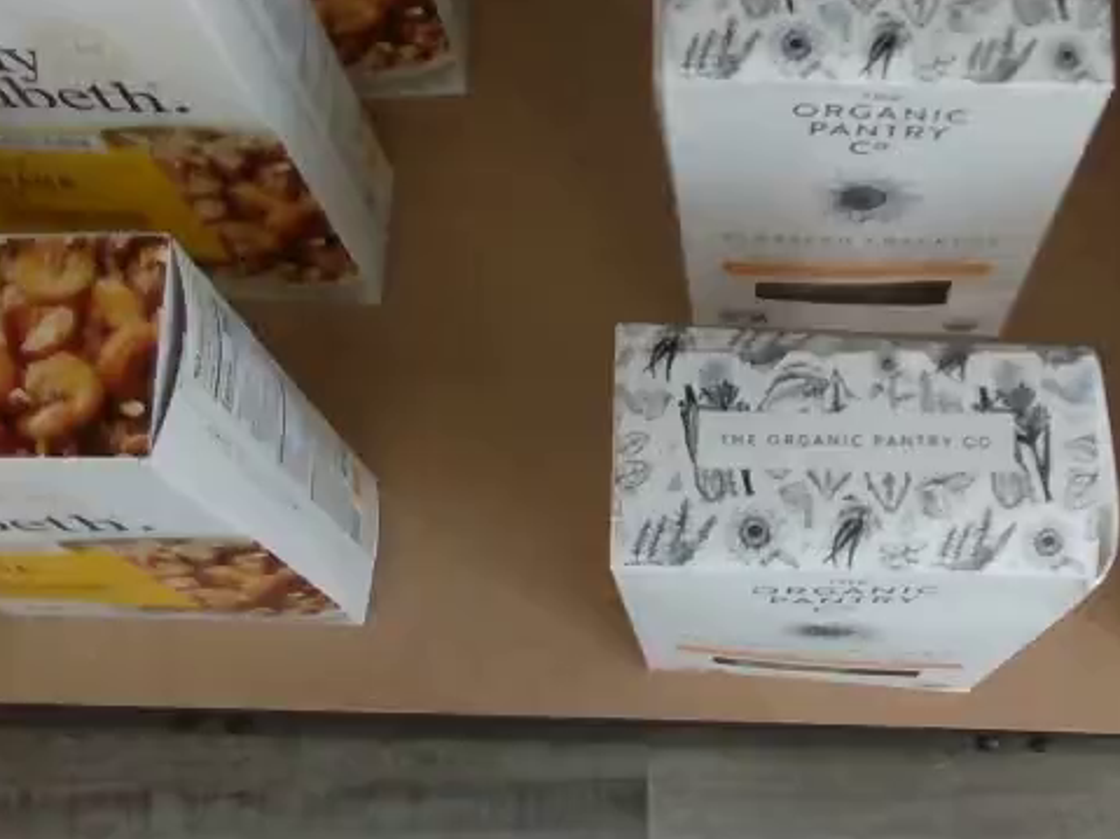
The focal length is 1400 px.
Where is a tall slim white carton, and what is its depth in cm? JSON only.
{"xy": [861, 503], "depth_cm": 34.3}
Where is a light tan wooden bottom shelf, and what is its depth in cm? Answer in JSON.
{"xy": [513, 452], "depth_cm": 53.8}
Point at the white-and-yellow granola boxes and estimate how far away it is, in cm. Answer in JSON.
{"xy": [153, 433], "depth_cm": 33.2}
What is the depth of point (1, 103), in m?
0.41
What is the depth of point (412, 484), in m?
0.54
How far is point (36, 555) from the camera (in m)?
0.41
